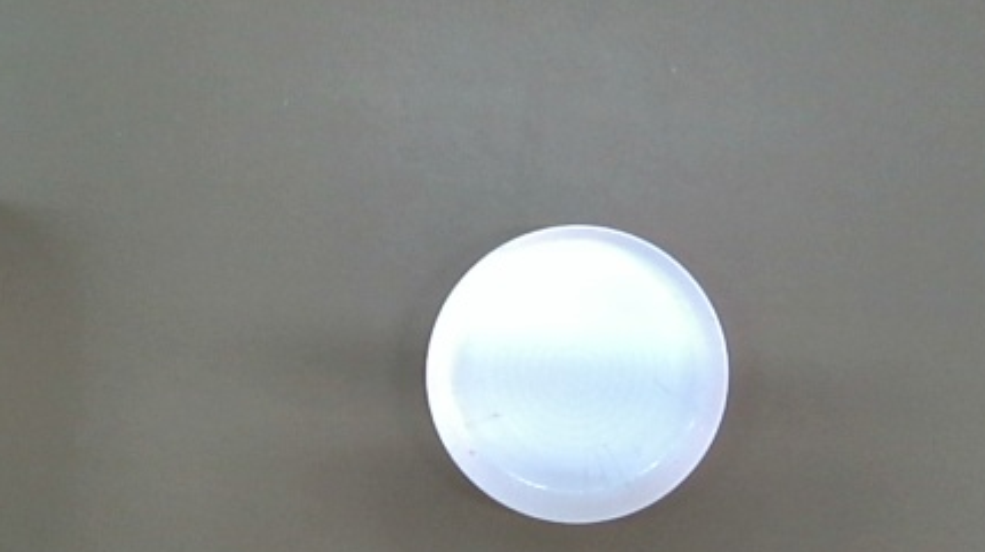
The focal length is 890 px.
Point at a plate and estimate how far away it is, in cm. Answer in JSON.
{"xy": [576, 363], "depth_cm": 55.3}
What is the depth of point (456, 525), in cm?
57.3
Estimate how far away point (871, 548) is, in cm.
56.4
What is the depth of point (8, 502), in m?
0.582
